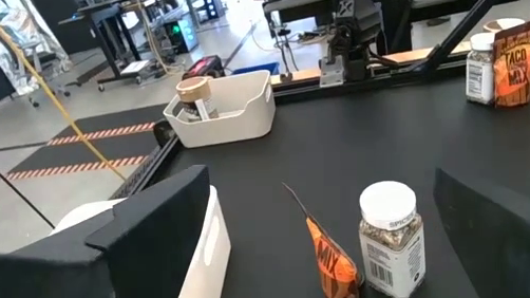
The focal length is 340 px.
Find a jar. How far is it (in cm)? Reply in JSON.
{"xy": [391, 223], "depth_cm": 26.3}
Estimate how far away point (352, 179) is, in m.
0.477
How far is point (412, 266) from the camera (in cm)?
29.3
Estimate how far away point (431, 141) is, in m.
0.509
